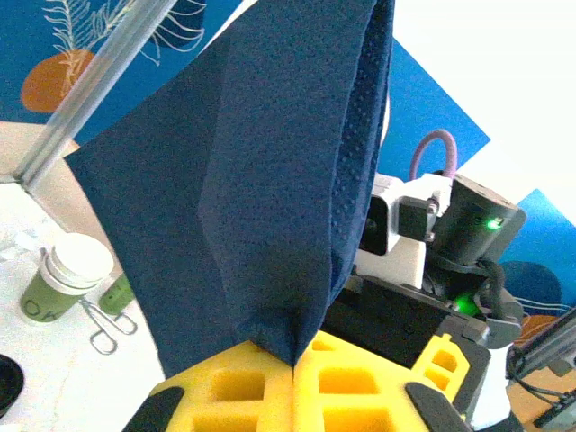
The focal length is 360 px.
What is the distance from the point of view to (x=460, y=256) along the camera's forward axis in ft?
0.84

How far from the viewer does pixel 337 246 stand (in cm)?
7.7

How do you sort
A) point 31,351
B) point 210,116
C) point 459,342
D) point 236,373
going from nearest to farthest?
point 236,373 < point 210,116 < point 459,342 < point 31,351

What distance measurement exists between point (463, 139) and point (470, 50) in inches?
6.36

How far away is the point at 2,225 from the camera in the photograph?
64.7cm

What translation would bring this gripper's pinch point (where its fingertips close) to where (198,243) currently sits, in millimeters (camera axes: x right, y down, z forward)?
(-33, -25, 31)

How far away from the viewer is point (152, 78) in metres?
0.73

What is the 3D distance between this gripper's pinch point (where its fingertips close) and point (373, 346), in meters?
0.13

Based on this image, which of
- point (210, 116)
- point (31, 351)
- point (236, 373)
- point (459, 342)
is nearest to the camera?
point (236, 373)

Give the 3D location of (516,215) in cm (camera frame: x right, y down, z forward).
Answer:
(16.9, 0.0, 26.0)

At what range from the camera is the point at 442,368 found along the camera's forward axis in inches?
6.09

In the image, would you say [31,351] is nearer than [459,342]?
No

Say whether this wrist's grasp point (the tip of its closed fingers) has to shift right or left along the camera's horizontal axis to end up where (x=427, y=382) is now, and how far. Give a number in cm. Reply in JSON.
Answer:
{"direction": "right", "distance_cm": 2.4}

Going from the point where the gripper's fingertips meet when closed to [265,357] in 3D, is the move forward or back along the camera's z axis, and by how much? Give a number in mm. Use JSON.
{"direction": "back", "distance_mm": 19}

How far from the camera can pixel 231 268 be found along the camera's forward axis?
0.294ft

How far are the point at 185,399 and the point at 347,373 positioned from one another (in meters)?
0.03

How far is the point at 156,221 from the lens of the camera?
0.433 ft

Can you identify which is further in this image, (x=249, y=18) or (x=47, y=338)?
(x=47, y=338)

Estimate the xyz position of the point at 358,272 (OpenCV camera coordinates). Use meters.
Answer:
(0.047, 0.038, 0.237)

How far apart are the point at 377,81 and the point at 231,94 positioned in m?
0.03

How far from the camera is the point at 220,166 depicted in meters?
0.09

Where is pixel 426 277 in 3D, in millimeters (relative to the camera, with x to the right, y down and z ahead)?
(103, 47, 265)

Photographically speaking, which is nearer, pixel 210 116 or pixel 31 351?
pixel 210 116

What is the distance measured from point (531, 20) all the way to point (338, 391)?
797 millimetres

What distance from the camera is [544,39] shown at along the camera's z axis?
629mm

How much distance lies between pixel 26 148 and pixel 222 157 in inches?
34.55

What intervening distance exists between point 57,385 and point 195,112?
589 mm
